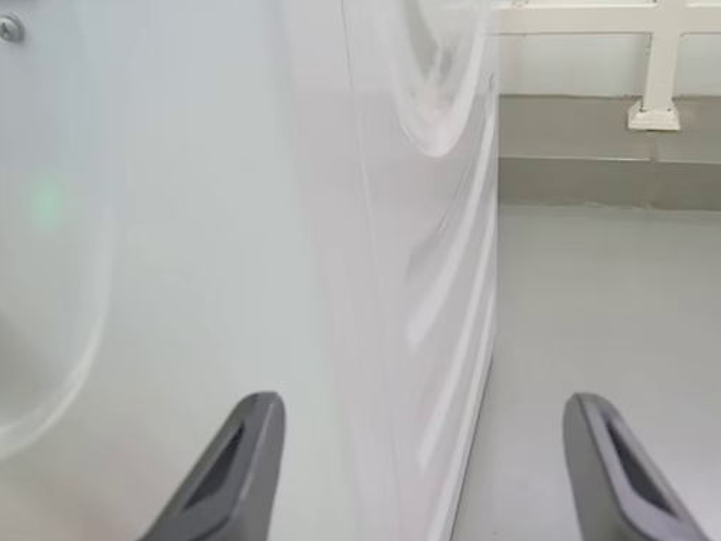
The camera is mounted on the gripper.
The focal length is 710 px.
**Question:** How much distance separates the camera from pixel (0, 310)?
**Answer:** It's 11.8 inches away.

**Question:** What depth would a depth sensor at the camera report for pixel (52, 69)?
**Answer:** Its depth is about 8.8 inches.

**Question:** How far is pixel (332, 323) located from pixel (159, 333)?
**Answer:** It comes to 2.6 inches.

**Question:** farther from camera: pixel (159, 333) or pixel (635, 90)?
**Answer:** Pixel (635, 90) is the farther one.

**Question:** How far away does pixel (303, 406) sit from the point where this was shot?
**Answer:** 10.0 inches, roughly.

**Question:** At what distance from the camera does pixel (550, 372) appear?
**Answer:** 26.8 inches, roughly.

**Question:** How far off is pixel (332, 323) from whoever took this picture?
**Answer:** I'd say 9.1 inches.

